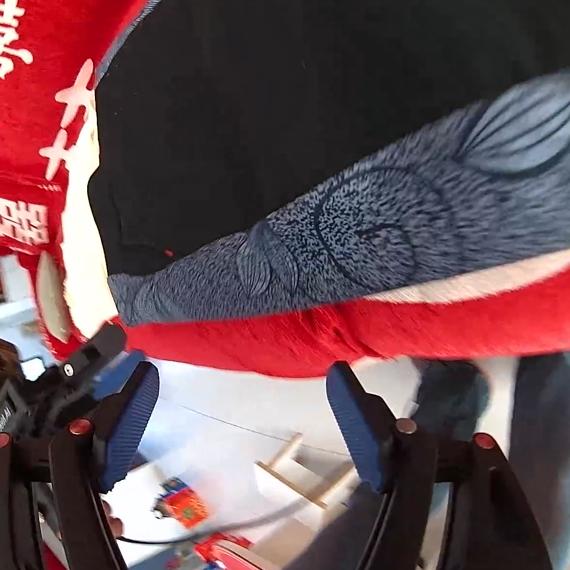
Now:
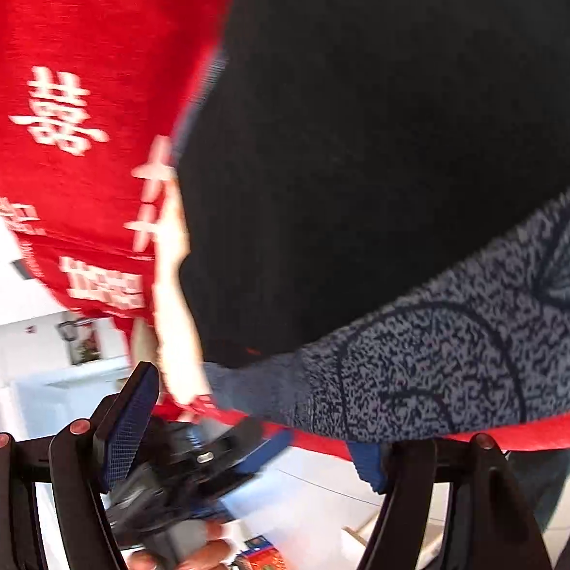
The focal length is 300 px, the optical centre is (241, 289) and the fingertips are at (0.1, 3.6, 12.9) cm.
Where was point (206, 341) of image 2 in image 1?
[116, 250]
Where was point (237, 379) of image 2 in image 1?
[151, 282]
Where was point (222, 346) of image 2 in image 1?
[136, 252]
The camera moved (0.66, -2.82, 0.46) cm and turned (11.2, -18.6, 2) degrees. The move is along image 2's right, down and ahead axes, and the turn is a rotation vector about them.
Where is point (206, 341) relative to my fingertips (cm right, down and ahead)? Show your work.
Match in image 1: (116, 250)
Lens distortion: too large to triangulate
Depth by eye ≈ 26.2 cm
Right of the camera ≈ -3.2 cm
Down from the camera ≈ 4.6 cm
From the fingertips = (right, down, depth) − fingertips = (-3.2, 4.6, 26.2) − (0.1, 3.6, 12.9) = (-3.3, 1.0, 13.3) cm
Is that point where the fingertips would close? no
